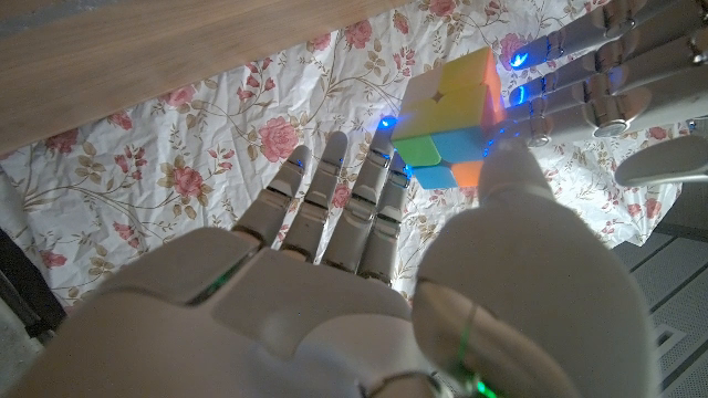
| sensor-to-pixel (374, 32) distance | 53 cm |
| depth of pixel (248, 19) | 34 cm |
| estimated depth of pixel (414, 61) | 55 cm |
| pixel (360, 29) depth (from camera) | 52 cm |
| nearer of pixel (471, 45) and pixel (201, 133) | pixel (201, 133) |
